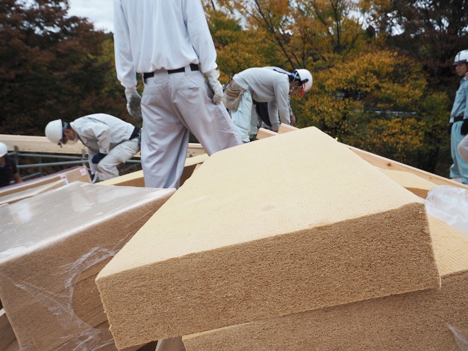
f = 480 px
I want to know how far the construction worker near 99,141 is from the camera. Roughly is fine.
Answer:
16 feet.
